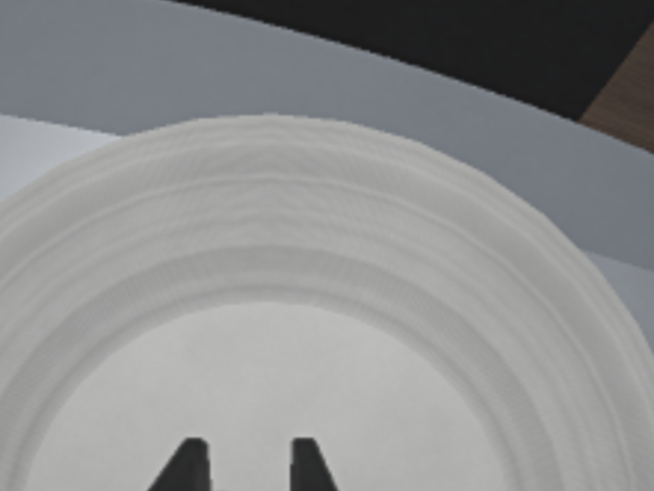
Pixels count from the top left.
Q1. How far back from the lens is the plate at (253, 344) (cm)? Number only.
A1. 23.0

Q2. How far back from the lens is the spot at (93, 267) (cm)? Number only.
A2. 22.6

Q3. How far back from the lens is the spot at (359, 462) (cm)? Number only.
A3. 22.0

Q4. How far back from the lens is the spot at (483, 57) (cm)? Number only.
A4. 76.9

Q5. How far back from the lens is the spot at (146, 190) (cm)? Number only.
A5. 23.0

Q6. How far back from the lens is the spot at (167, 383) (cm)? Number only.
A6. 22.3

